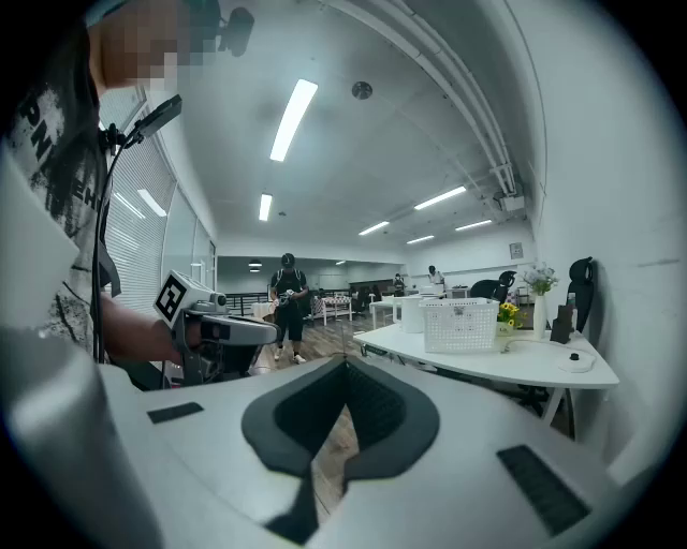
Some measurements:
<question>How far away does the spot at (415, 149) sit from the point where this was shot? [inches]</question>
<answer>102.7in</answer>
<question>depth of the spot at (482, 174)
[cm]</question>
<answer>283.8cm</answer>
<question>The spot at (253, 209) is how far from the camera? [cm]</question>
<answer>443.2cm</answer>
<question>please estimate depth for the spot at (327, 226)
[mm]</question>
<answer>5825mm</answer>
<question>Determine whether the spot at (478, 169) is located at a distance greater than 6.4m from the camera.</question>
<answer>no</answer>
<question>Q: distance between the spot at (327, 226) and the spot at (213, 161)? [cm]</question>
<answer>408.4cm</answer>
